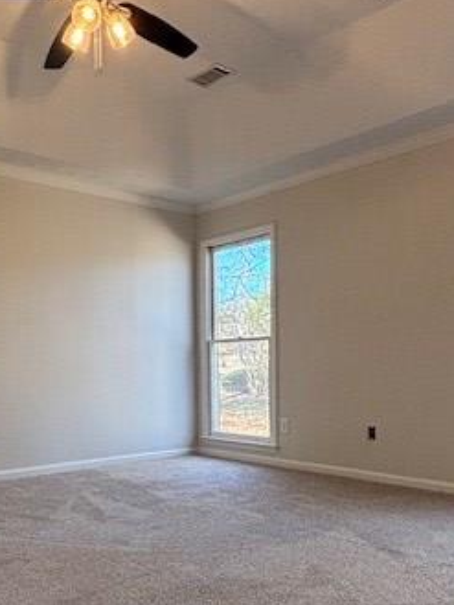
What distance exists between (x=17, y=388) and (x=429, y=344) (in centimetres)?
324

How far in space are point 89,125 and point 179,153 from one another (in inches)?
32.4

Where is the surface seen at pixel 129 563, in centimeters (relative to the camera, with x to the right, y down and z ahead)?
(-45, 122, 262)

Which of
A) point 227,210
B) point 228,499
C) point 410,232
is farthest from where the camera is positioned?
point 227,210

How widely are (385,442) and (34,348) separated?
295 centimetres

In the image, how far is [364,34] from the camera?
3.61 metres

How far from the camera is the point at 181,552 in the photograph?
2.80 metres

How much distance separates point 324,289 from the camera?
525cm

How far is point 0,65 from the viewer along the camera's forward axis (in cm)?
368

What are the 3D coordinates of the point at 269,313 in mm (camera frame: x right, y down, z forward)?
(377, 124, 5712)

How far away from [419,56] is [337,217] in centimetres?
161

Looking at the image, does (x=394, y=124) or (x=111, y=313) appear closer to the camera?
(x=394, y=124)

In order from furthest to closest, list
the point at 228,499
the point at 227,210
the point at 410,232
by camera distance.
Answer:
the point at 227,210 > the point at 410,232 > the point at 228,499

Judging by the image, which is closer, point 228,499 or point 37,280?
point 228,499

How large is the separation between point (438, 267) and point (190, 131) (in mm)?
2087

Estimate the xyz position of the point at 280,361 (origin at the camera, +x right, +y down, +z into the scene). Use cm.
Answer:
(47, 55, 550)

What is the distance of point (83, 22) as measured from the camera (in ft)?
8.64

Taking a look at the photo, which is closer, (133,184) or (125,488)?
(125,488)

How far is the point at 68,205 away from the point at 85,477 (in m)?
2.41

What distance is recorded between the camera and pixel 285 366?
5.45m

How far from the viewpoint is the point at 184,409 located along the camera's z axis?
20.0 ft

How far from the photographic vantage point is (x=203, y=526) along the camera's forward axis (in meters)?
3.29

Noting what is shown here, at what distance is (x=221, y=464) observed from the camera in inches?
214
